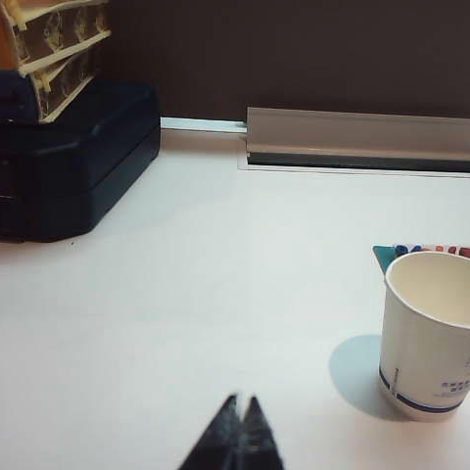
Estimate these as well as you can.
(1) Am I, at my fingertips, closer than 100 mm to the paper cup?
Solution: no
